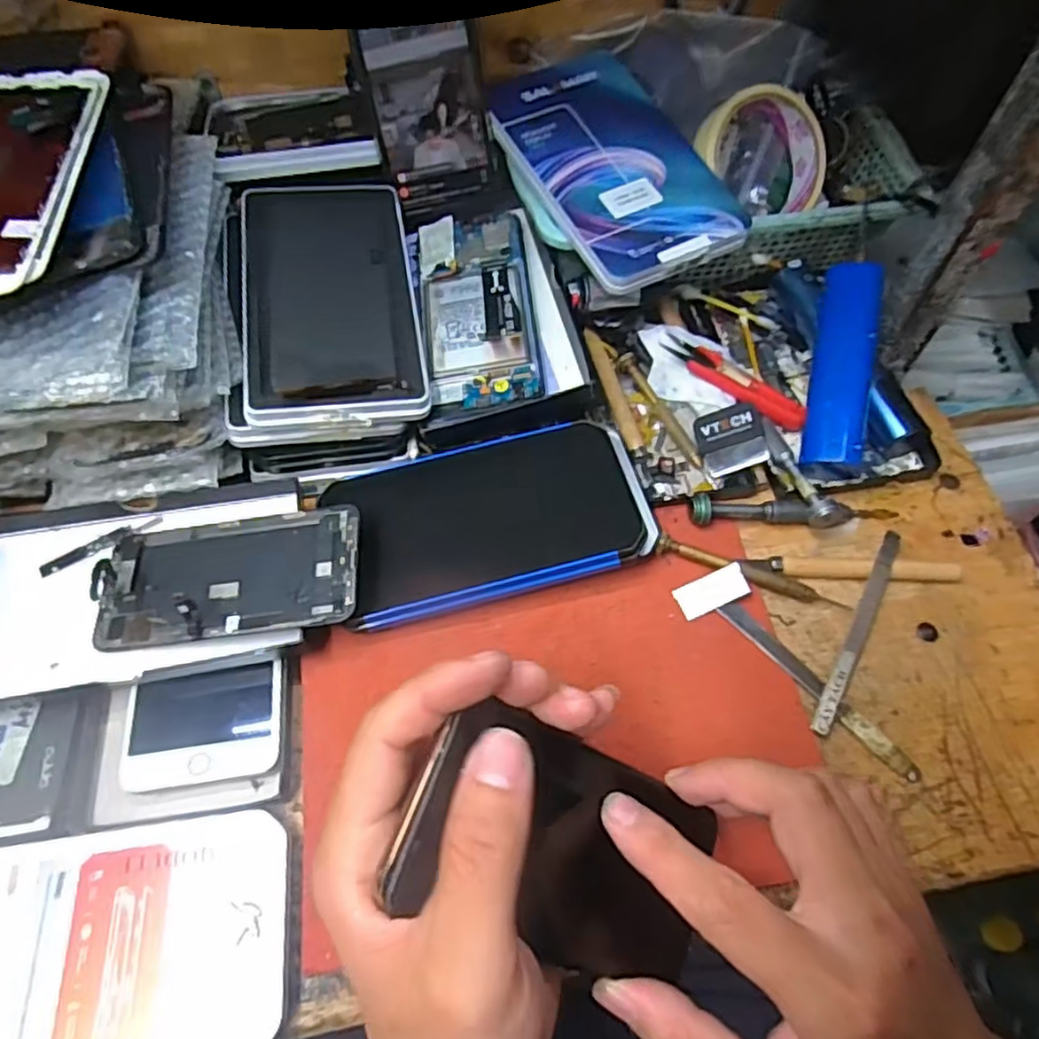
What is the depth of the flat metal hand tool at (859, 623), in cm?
38.3
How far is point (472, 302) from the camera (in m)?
0.432
